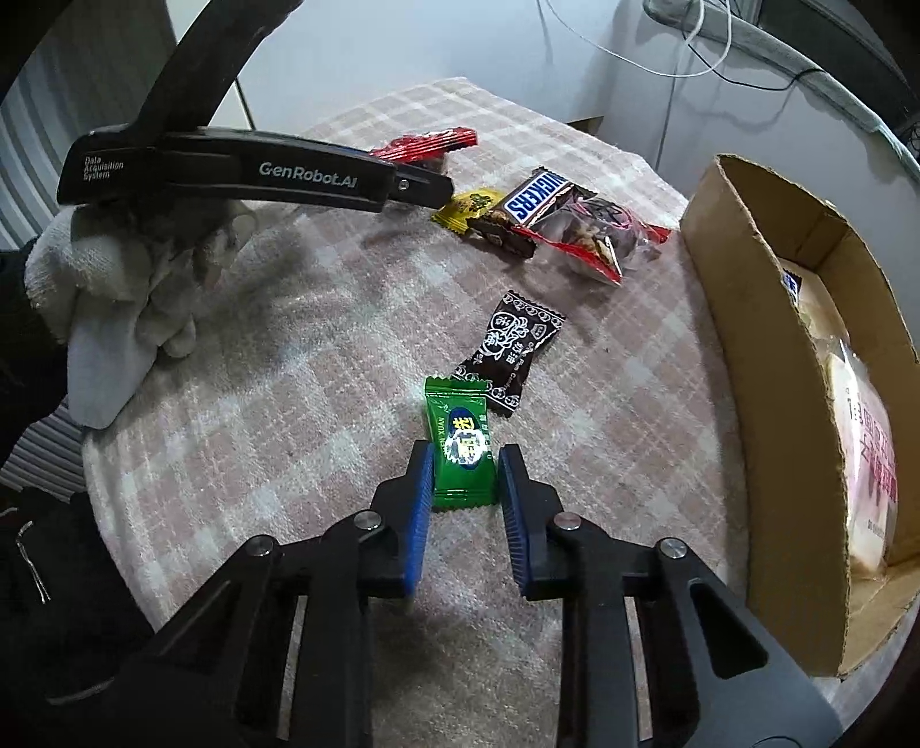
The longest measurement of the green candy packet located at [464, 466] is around 47 millimetres.
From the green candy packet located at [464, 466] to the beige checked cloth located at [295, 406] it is 74 millimetres.
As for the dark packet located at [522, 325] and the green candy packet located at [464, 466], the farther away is the dark packet.
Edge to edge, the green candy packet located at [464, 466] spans 19 millimetres.
